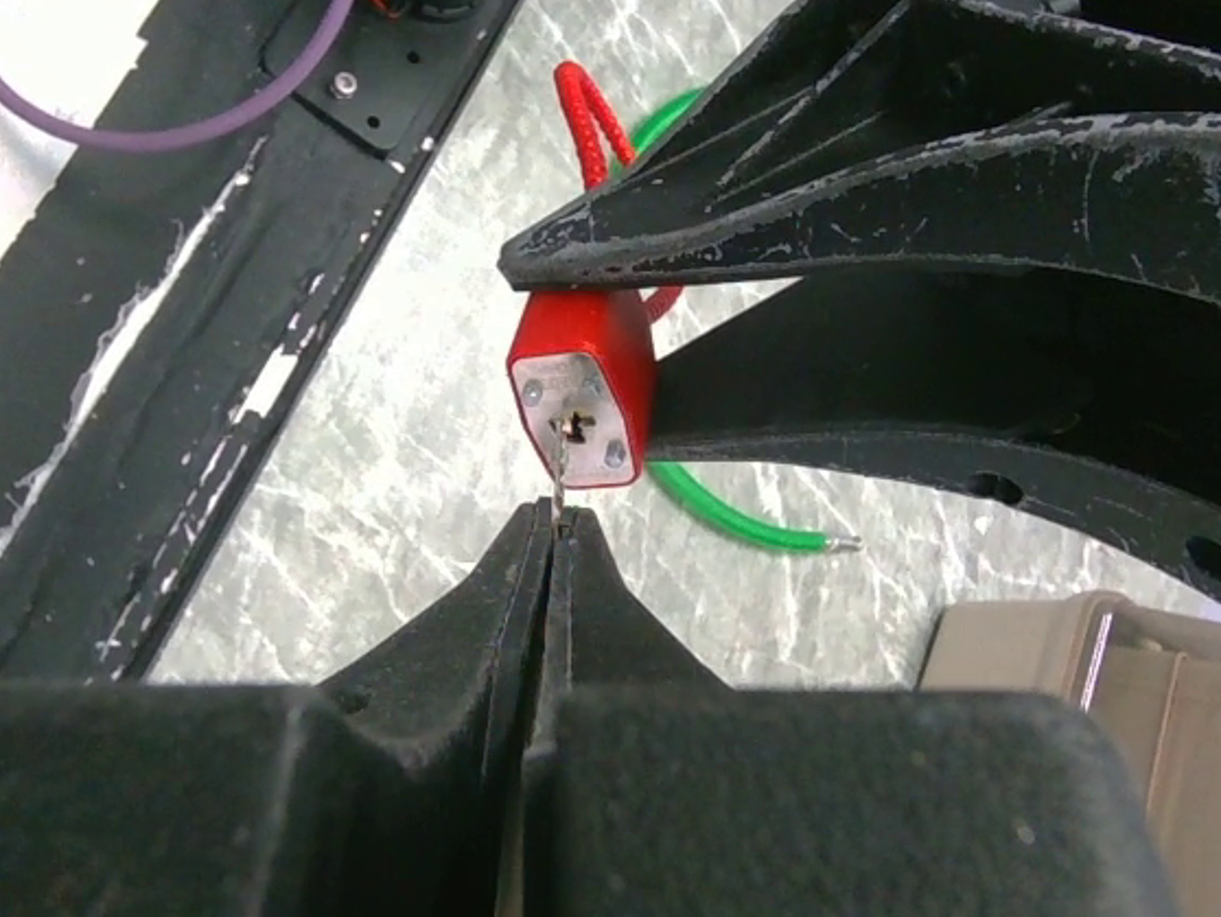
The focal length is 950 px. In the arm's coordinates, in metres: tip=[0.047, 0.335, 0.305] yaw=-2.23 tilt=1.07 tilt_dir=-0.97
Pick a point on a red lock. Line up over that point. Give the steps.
Red lock: at (583, 357)
Spot straight below the gripper: (239, 523)
Offset right in the image ≈ 0.005 m
Offset up in the image ≈ 0.028 m
Image right, in the arm's axes = (cos(yaw), sin(yaw)) = (cos(-2.23), sin(-2.23)) = (-0.612, -0.790)
Image up, in the arm's axes = (-sin(yaw), cos(yaw)) = (0.790, -0.612)
Move = offset right * image right + offset up * image up = 0.005 * (-0.612, -0.790) + 0.028 * (0.790, -0.612) = (0.019, -0.021) m
Goal = tip + move = (0.047, 0.335) + (0.019, -0.021) = (0.066, 0.314) m
Length of the move = sqrt(0.019^2 + (-0.021)^2) = 0.028 m
Lined up already (within 0.02 m)? 0.028 >= 0.02, so no
